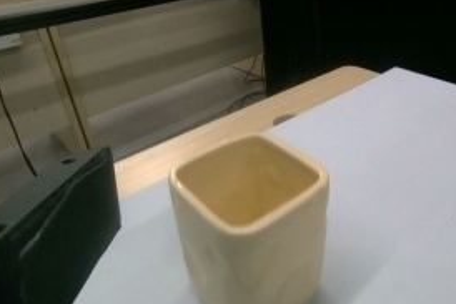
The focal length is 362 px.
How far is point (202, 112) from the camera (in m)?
1.936
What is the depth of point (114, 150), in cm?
161.4
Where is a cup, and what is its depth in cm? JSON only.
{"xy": [250, 238], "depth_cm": 18.8}
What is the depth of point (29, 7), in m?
1.107
